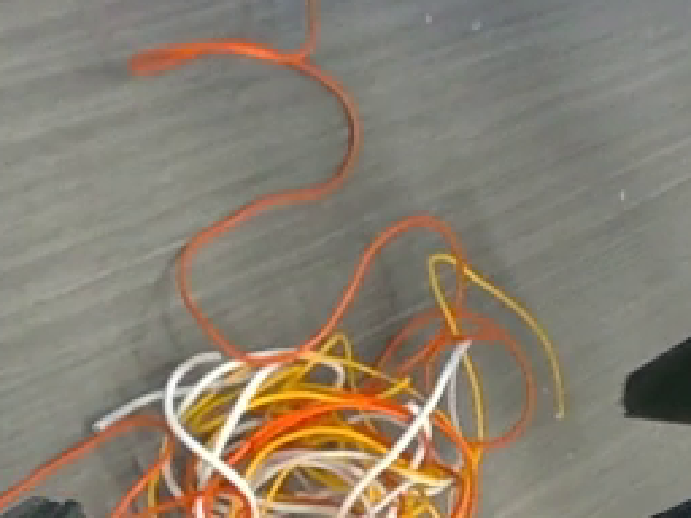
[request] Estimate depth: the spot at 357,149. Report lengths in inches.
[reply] 14.9
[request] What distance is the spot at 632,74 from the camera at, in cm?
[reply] 44.7
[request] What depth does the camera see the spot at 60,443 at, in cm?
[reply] 31.4
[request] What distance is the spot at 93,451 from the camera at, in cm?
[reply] 31.8
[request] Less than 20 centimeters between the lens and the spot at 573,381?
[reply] no
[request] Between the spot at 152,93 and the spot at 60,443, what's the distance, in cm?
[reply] 11.3
